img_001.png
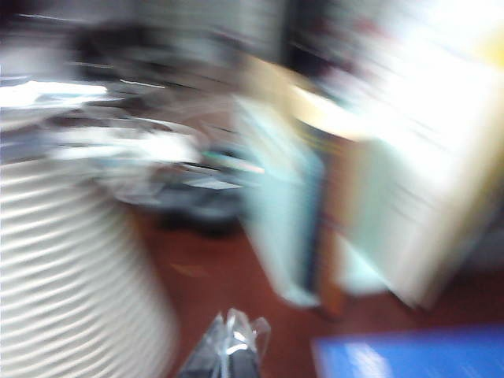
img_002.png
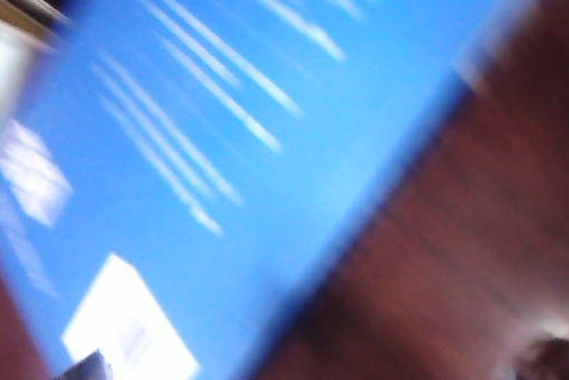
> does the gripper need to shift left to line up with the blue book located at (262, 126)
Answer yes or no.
yes
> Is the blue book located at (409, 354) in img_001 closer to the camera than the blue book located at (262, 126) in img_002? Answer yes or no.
no
